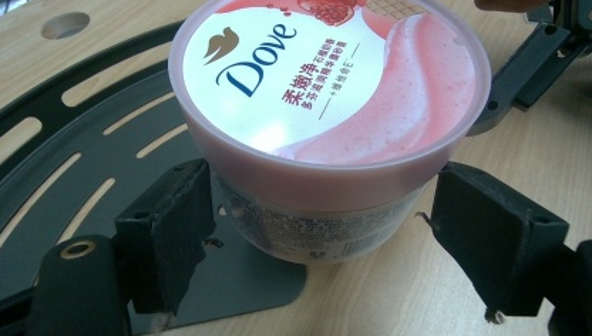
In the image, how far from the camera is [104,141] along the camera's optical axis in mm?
230

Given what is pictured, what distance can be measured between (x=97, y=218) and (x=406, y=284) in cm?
19.2

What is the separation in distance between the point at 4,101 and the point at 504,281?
364 mm

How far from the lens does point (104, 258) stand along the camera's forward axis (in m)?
0.062

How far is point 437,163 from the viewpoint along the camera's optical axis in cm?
7.4

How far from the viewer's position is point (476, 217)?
0.071m

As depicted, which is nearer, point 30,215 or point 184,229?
point 184,229

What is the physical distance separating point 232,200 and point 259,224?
11 mm

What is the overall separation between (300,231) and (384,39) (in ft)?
0.195

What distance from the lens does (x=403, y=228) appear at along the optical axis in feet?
0.606

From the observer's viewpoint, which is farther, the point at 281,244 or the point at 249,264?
the point at 249,264

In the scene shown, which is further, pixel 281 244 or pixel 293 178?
pixel 281 244

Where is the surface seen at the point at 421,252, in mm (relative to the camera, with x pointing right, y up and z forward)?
(72, -48, 176)

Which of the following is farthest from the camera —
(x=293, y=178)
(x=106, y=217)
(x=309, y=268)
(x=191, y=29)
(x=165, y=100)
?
(x=165, y=100)

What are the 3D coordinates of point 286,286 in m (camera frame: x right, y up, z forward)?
(-0.005, -0.065, 0.168)

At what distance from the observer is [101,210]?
20.0cm

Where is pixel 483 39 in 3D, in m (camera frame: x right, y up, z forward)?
(0.170, 0.117, 0.280)

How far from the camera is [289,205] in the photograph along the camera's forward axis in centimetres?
7.8

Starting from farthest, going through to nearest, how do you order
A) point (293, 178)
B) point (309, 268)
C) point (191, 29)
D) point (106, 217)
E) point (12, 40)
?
1. point (12, 40)
2. point (106, 217)
3. point (309, 268)
4. point (191, 29)
5. point (293, 178)

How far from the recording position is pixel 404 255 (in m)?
0.176

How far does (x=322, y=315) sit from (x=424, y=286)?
5.7 centimetres

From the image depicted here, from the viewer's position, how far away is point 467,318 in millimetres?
157

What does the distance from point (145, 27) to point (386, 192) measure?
1.099 ft
